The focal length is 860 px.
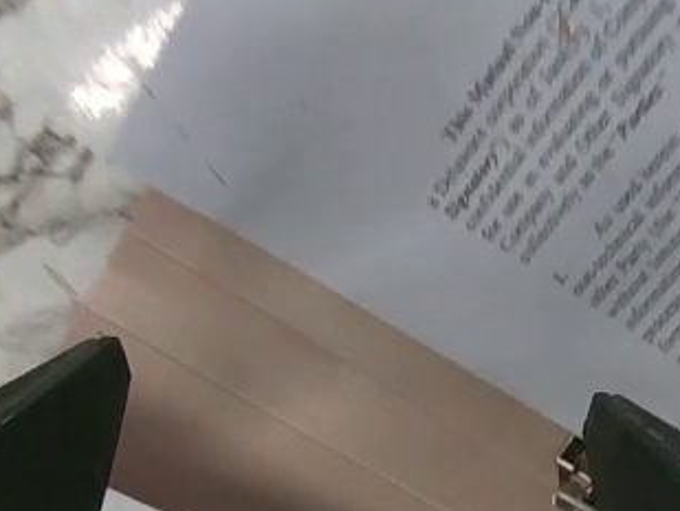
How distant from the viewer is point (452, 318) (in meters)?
0.177

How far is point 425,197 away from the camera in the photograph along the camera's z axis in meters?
0.167

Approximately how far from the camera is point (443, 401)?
0.186 meters

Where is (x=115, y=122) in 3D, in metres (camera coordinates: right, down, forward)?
(-0.043, -0.026, 0.171)

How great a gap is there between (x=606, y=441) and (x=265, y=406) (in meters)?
0.085

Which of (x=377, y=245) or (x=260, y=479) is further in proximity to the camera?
(x=260, y=479)

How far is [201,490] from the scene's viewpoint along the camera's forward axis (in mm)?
205

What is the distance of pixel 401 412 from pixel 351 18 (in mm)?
84

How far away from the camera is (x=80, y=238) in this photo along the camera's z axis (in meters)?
0.182

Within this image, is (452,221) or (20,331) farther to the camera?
(20,331)

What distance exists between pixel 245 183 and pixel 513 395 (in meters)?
0.072

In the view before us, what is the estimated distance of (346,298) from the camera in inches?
7.02

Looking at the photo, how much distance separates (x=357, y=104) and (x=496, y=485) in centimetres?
9.2

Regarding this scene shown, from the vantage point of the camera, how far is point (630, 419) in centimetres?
12.2

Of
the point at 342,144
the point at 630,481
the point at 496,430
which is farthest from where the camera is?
the point at 496,430

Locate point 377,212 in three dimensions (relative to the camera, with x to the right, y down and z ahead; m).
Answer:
(0.007, -0.008, 0.170)

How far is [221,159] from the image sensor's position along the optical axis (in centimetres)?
17.0

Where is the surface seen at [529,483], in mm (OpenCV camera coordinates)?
(43, 52, 191)

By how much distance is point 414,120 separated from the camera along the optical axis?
0.161 meters

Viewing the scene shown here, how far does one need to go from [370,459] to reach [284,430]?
2.1 cm

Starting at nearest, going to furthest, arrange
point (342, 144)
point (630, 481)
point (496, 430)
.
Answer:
point (630, 481) → point (342, 144) → point (496, 430)

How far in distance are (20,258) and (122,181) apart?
1.21 inches

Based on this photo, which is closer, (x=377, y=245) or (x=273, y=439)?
(x=377, y=245)
